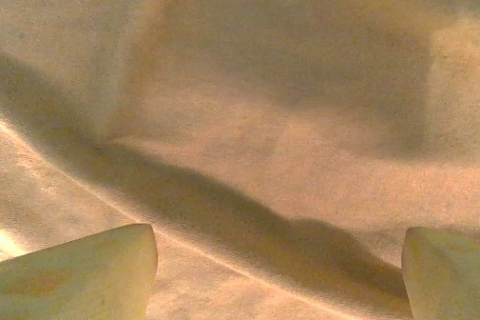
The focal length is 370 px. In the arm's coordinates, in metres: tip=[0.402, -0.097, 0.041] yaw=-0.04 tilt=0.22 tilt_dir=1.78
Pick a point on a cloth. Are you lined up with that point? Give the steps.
Cloth: at (284, 74)
Where the gripper would land: (282, 196)
Error right in the image ≈ 0.000 m
Error up in the image ≈ 0.039 m
Image right, in the arm's axes = (cos(yaw), sin(yaw)) = (cos(-0.04), sin(-0.04)) = (0.999, -0.040)
Image up, in the arm's axes = (-sin(yaw), cos(yaw)) = (0.040, 0.999)
Move = error right × image right + error up × image up = 0.000 × (0.999, -0.040) + 0.039 × (0.040, 0.999) = (0.002, 0.039) m
New position = tip + move = (0.402, -0.097) + (0.002, 0.039) = (0.404, -0.058) m
Length of the move = √(0.002² + 0.039²) = 0.039 m
Lined up (within 0.02 m)? 0.039 ≥ 0.02, so no
